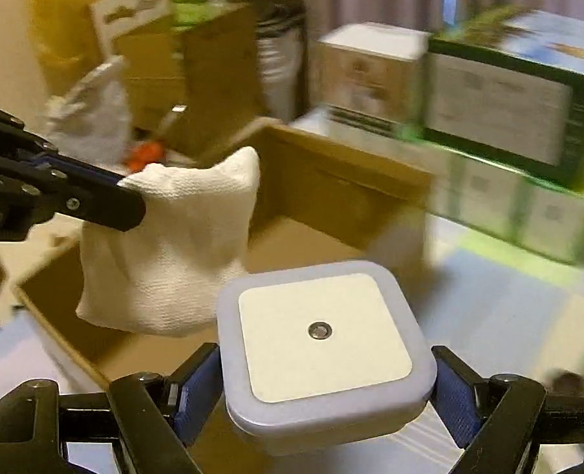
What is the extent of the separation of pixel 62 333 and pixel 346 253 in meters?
0.320

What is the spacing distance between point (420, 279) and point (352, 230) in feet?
0.317

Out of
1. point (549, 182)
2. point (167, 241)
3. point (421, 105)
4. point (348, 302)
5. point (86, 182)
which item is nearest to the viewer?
point (348, 302)

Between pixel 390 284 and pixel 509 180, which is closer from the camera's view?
pixel 390 284

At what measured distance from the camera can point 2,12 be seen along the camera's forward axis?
4.352ft

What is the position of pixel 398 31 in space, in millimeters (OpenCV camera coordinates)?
(147, -292, 630)

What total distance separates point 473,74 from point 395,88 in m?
0.127

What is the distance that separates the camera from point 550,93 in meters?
0.424

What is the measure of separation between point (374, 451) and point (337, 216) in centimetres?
27.5

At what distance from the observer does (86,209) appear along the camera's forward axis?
18.1cm

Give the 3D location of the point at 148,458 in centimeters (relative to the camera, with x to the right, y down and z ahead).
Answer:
(-2.2, 3.4, 6.7)

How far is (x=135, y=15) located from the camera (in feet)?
4.842

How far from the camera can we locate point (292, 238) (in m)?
0.581

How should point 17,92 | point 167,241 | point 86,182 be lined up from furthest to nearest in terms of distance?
point 17,92 > point 167,241 > point 86,182

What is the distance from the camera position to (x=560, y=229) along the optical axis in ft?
1.601

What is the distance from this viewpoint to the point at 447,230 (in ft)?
1.884

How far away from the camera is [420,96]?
530 mm

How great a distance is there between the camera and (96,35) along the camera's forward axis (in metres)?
1.370

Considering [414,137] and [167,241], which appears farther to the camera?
[414,137]

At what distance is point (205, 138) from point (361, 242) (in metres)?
0.973

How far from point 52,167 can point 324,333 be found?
0.411 ft

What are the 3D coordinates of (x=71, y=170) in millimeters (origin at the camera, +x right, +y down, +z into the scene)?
(-87, -26, 176)

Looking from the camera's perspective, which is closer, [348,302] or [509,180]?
[348,302]
